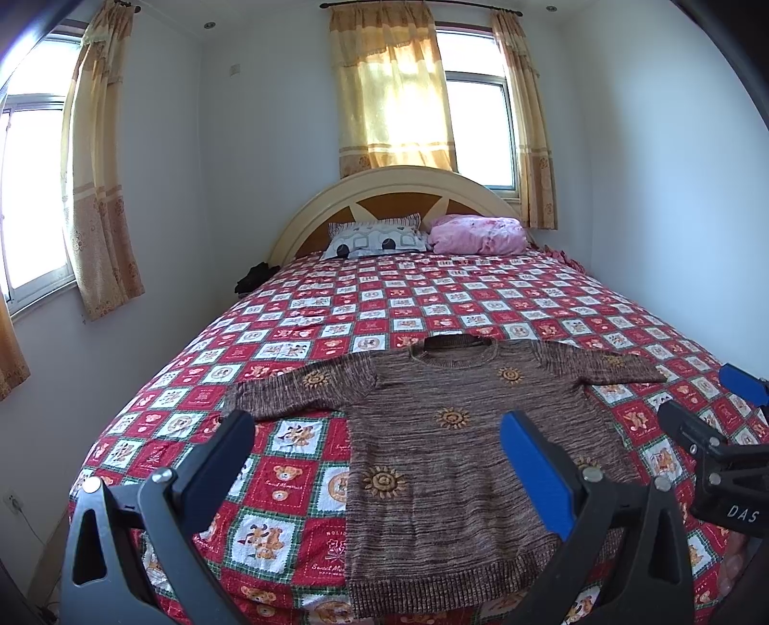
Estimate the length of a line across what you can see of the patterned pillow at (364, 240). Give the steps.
Real size: about 55.7 cm
Endpoints: (330, 244), (422, 234)
Size in the image = sqrt((422 - 330)^2 + (244 - 234)^2) = 93 px
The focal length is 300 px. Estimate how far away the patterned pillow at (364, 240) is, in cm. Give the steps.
Distance = focal length * real size / size in the image = 300 * 55.7 / 93 = 179.7 cm
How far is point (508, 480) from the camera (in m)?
0.308
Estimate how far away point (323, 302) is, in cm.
103.2
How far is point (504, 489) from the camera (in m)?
0.298
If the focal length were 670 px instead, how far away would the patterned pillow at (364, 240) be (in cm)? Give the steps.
Distance = focal length * real size / size in the image = 670 * 55.7 / 93 = 401.3 cm
